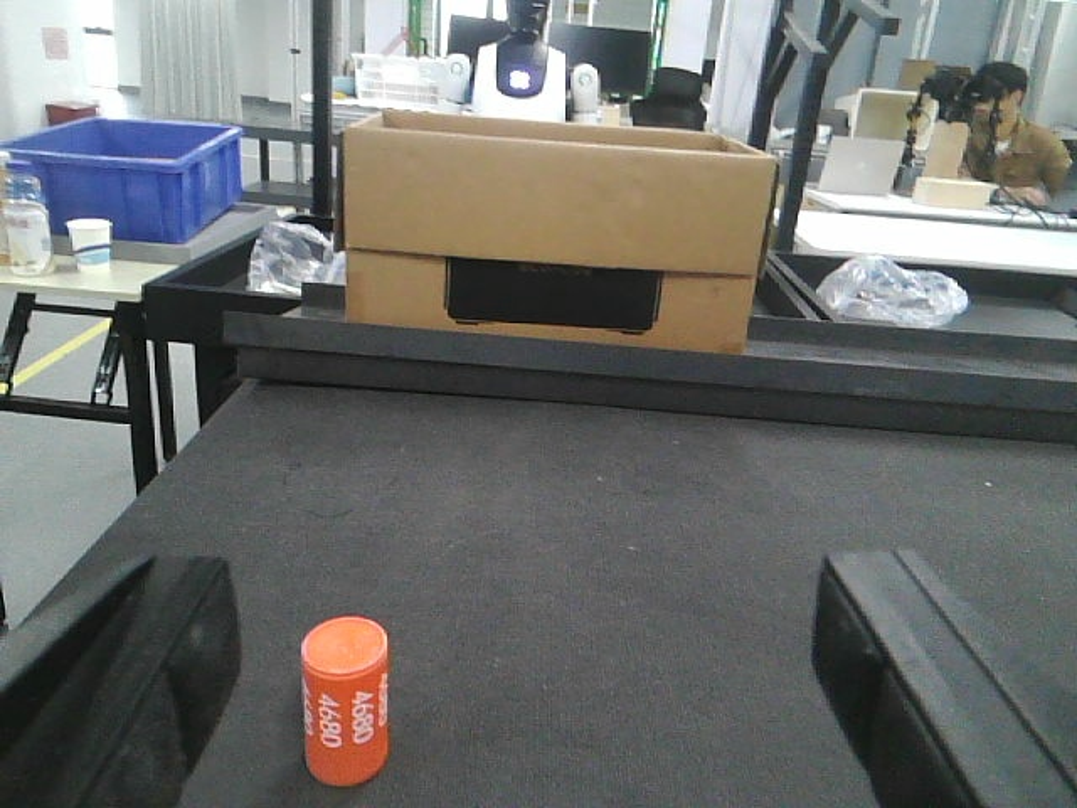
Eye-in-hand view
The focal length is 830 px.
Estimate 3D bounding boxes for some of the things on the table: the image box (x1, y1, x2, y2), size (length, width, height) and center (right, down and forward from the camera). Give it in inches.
orange cylindrical bottle: [301, 616, 389, 786]; [1.7, 1.6, 3.2]; [-4.2, 6.6, 18.3] in

